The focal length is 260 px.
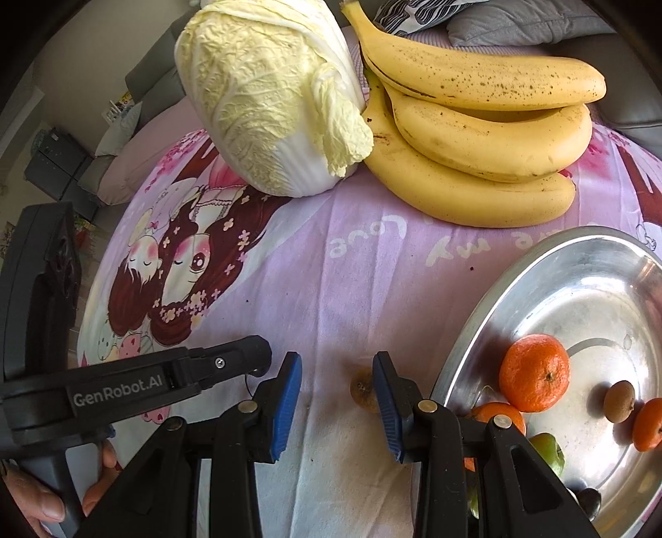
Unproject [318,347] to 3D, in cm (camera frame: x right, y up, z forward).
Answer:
(-1.1, -3.5, 15.7)

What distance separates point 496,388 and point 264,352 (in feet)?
0.437

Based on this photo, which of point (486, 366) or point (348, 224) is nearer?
point (486, 366)

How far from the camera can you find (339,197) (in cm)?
19.0

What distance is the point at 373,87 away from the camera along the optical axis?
0.128 meters

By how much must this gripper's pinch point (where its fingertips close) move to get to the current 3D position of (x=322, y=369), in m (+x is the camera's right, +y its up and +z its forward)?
(-0.009, -0.012, 0.022)

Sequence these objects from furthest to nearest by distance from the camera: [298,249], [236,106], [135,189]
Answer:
[135,189]
[298,249]
[236,106]

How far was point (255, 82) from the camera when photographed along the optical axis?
85 mm

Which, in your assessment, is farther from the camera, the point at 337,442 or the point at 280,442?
the point at 337,442

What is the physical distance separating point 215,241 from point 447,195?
0.206 metres

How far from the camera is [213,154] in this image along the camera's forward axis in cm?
30.4

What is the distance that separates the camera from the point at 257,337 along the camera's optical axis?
0.475 feet

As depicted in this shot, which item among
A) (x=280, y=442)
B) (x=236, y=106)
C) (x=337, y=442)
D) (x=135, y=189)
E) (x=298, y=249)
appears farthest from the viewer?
(x=135, y=189)

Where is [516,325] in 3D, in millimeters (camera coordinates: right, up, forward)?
(99, -18, 113)

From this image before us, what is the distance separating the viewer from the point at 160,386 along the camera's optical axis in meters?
0.064

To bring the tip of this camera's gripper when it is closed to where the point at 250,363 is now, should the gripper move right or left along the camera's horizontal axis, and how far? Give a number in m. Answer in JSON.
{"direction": "left", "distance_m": 0.048}

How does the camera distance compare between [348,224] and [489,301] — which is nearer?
[489,301]

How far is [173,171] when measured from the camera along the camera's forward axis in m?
0.336

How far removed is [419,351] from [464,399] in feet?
0.129

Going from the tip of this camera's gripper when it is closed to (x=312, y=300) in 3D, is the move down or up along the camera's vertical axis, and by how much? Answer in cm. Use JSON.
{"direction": "up", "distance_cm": 3.1}

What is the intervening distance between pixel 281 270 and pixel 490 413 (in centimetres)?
16.4

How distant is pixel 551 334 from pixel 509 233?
7.2cm

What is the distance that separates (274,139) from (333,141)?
0.038 m

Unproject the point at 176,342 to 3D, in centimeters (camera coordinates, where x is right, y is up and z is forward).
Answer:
(-15.2, -4.8, 20.5)

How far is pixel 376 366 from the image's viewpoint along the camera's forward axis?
11.2 centimetres

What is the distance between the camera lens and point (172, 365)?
7.2 cm

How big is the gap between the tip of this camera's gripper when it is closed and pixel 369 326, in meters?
0.033
